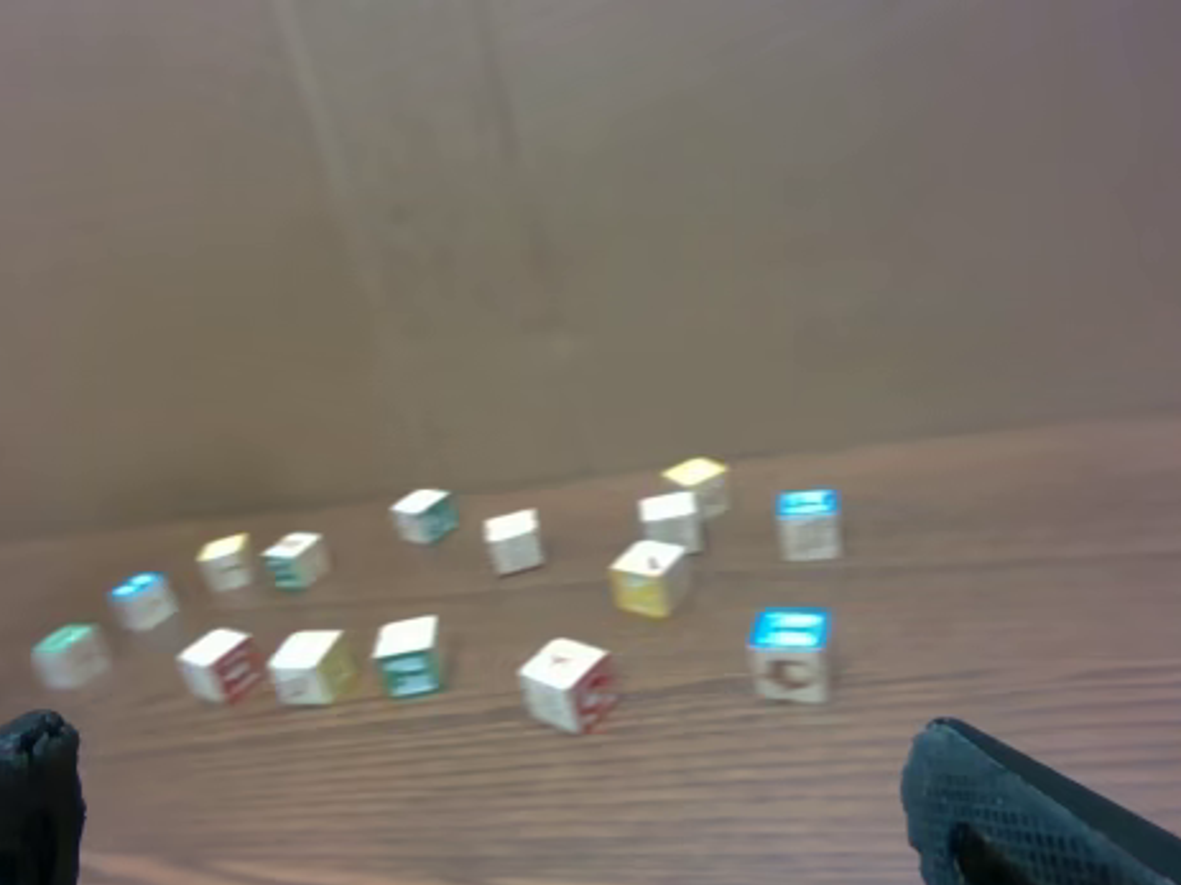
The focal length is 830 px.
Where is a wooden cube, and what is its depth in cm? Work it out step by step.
Position in the image: (567, 689)
Endpoints: (520, 669), (615, 701)
Size in the image = sqrt((615 - 520)^2 + (701 - 669)^2) = 100 px
Real size ≈ 4.8 cm
Distance from the camera = focal length * real size / size in the image = 830 * 4.8 / 100 = 39.8 cm
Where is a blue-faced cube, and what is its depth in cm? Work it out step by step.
Position in the image: (807, 508)
Endpoints: (809, 490), (809, 559)
Size in the image = 559 - 490 = 69 px
Real size ≈ 4.0 cm
Distance from the camera = focal length * real size / size in the image = 830 * 4.0 / 69 = 48.1 cm
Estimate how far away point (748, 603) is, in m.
0.457
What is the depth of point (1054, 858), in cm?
7.1
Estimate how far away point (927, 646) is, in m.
0.389
